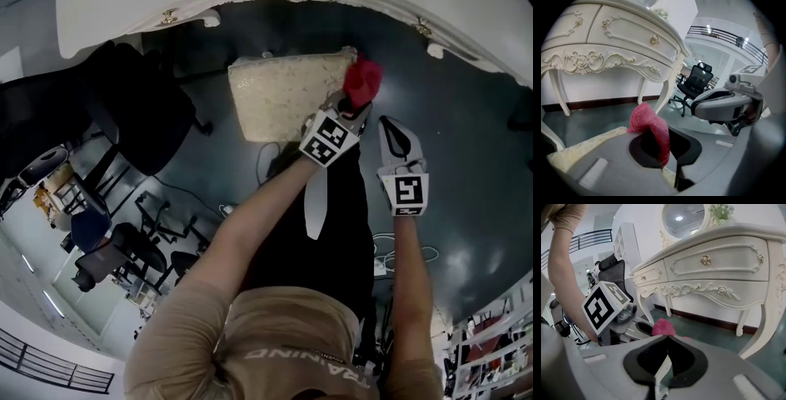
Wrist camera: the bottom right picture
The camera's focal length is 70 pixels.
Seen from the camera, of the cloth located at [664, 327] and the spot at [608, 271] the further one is the spot at [608, 271].
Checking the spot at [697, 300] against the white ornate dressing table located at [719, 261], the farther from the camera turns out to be the spot at [697, 300].
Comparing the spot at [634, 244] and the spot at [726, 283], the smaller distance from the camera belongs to the spot at [726, 283].
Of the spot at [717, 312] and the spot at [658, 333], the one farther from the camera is the spot at [717, 312].
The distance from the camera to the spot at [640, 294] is 0.686 m.
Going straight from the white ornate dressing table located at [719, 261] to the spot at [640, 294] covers 0.669 m.
